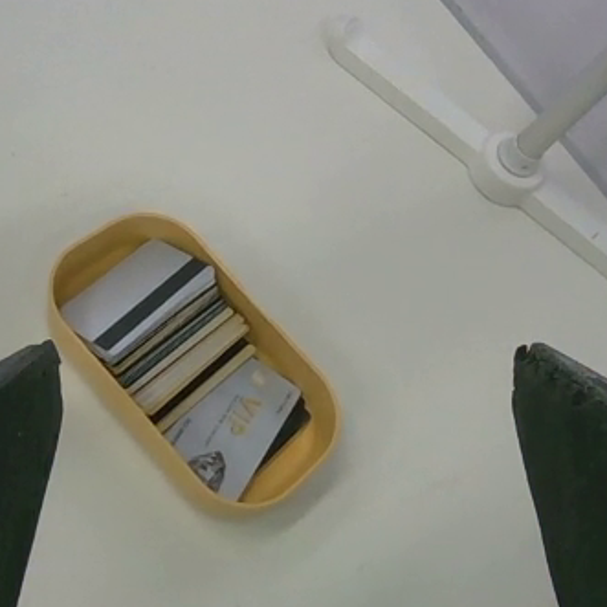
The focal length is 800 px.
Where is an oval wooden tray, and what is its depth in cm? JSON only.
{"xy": [121, 237], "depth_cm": 49.2}
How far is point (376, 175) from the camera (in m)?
0.619
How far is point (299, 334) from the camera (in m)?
0.531
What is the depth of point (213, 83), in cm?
60.8
